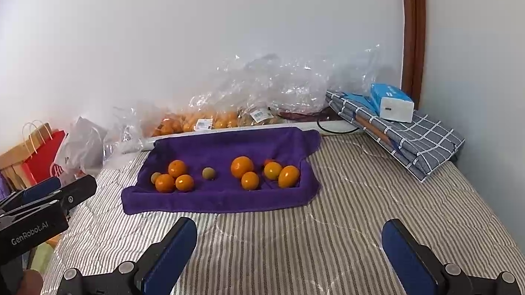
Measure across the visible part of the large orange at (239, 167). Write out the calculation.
Physical size ≈ 4.4 cm
Endpoints: (231, 173), (250, 160)
Size in pixels = √((250 - 231)² + (173 - 160)²) = 23 px
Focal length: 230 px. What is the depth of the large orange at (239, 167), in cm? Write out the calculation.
Depth = focal length × physical size / size in pixels = 230 × 4.4 / 23 = 44.0 cm
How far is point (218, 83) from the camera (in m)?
0.619
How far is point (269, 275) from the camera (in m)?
0.266
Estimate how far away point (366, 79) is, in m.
0.624
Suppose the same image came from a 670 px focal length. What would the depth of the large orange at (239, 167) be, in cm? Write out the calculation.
Depth = focal length × physical size / size in pixels = 670 × 4.4 / 23 = 128.2 cm
